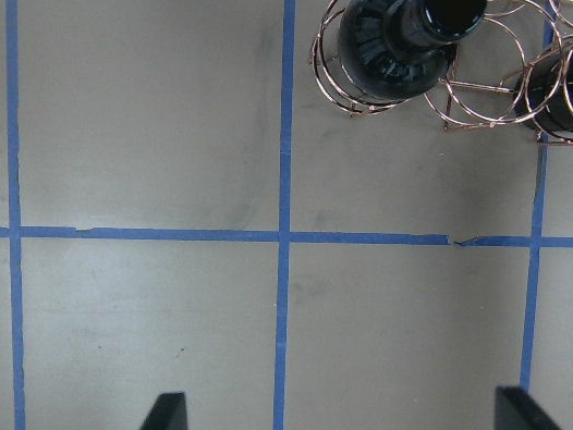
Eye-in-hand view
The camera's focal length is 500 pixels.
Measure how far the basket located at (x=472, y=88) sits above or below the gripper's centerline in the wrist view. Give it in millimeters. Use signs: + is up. +144
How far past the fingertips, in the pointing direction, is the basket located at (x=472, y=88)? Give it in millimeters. 309
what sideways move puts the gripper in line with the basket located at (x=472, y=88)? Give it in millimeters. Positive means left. -143
